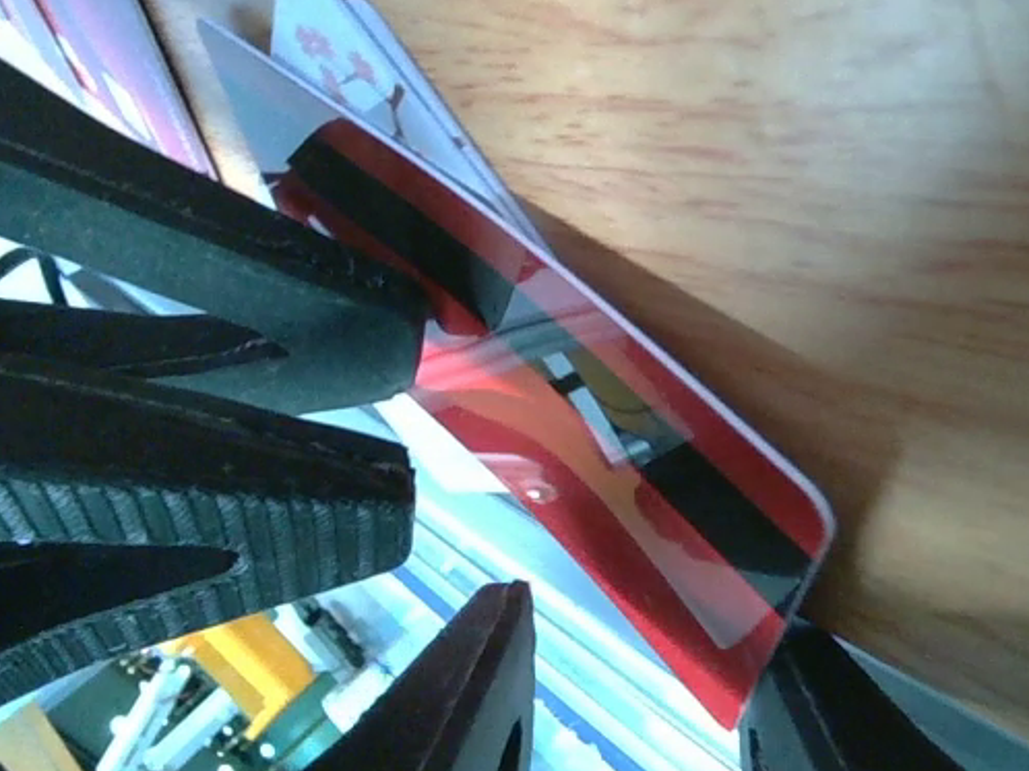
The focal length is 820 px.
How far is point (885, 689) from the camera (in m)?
0.07
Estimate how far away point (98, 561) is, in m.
0.07
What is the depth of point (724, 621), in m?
0.08
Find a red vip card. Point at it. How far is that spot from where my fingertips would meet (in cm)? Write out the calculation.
Where the fingertips would meet: at (633, 625), depth ~ 9.5 cm
Red vip card: at (687, 517), depth ~ 7.5 cm
Ahead = object depth - fingertip depth = 7.5 - 9.5 = -2.0 cm
Right of the fingertips ~ 0.5 cm
Down from the fingertips ~ -1.7 cm
Total distance = sqrt(ahead**2 + right**2 + down**2) = sqrt((-2.0)**2 + 0.5**2 + (-1.7)**2) = 2.7 cm
